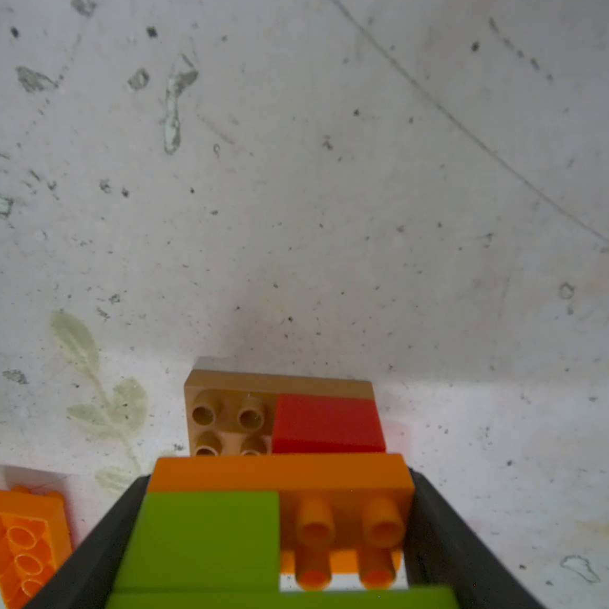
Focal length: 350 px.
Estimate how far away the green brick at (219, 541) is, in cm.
7.2
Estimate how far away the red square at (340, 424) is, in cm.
10.6
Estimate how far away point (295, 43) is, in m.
0.091
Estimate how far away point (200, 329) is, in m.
0.122
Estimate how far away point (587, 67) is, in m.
0.086
